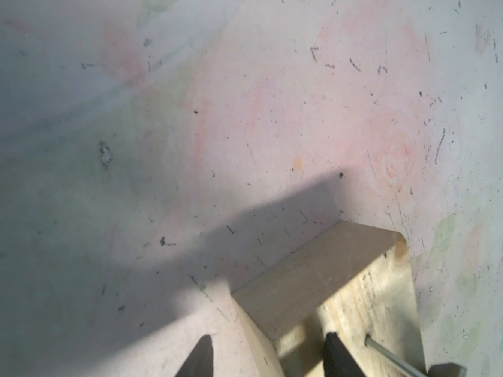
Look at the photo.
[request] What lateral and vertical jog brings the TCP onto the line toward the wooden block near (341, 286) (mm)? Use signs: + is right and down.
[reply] 29, -14
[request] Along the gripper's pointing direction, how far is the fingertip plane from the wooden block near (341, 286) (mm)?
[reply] 10
